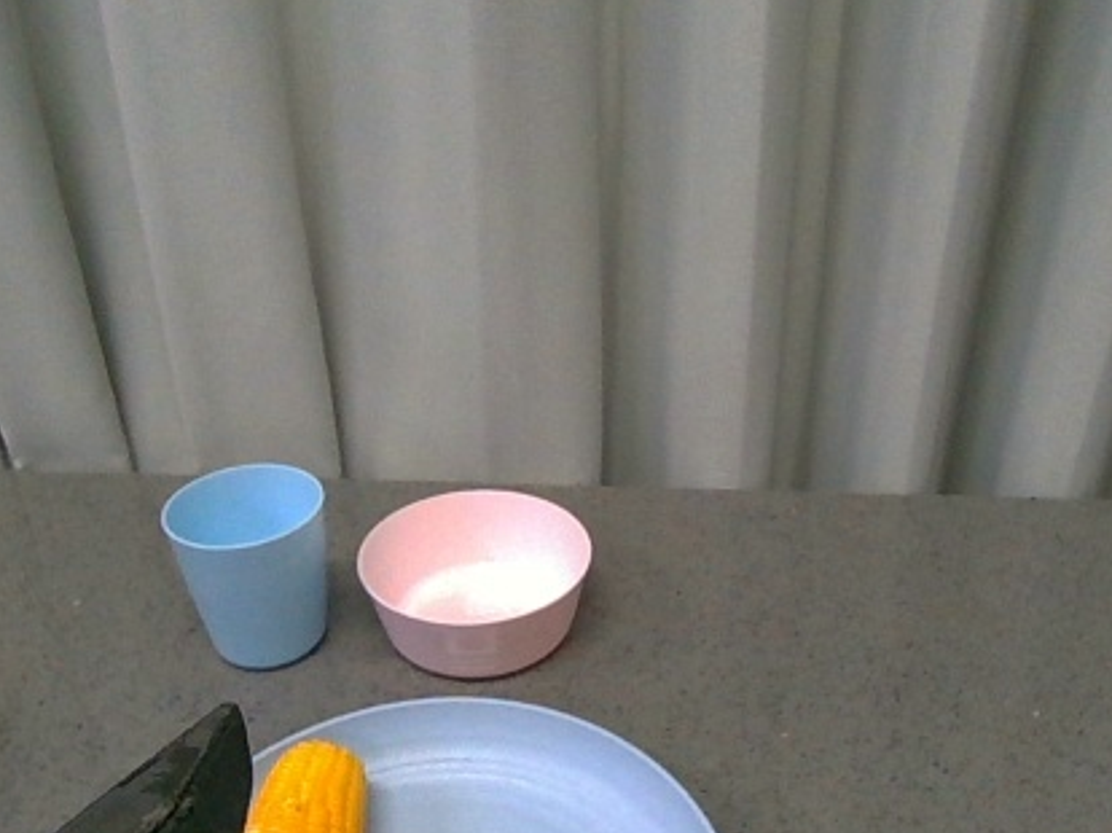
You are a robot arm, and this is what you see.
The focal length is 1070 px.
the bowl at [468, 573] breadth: 112 mm
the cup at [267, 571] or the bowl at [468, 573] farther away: the bowl
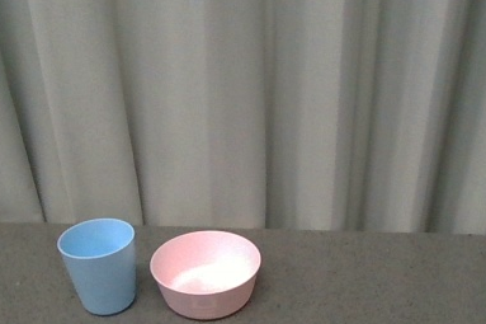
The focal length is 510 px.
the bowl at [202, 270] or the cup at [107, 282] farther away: the bowl
